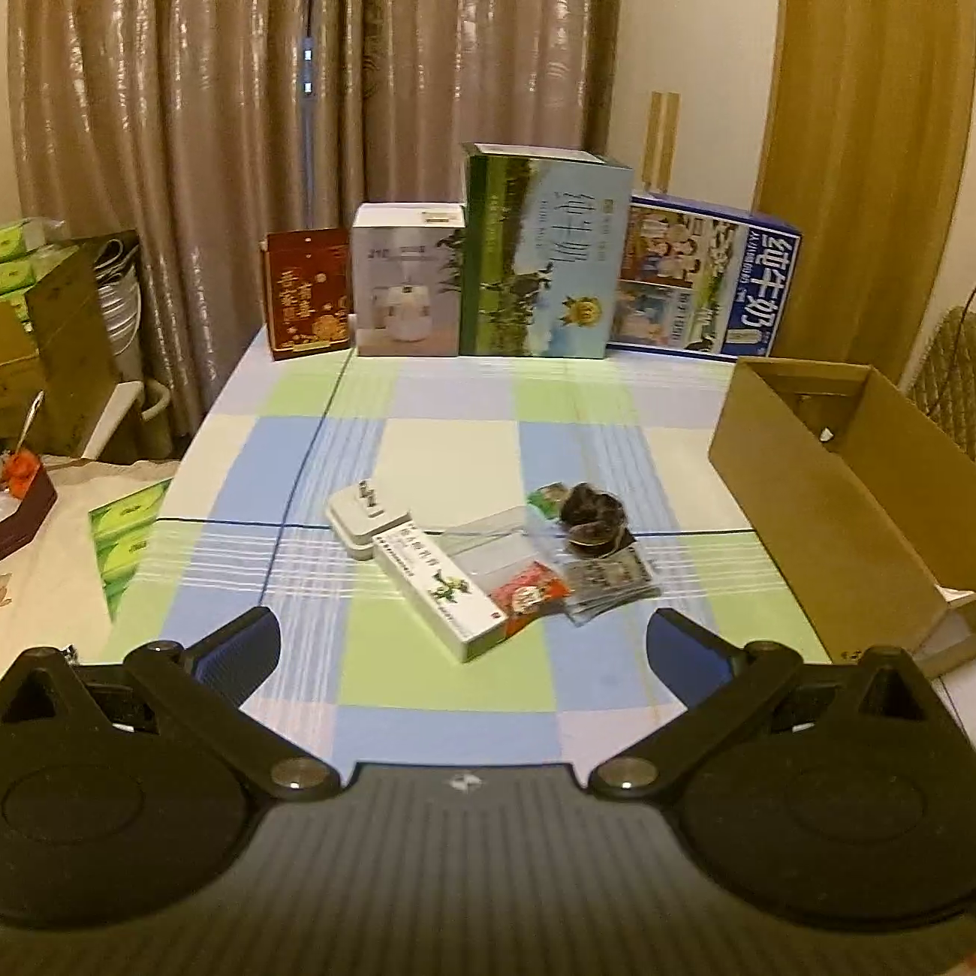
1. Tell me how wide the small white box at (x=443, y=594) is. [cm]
About 4.5cm
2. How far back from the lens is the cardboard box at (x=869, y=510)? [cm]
About 34.2cm
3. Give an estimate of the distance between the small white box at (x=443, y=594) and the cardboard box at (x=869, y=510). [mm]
About 331mm
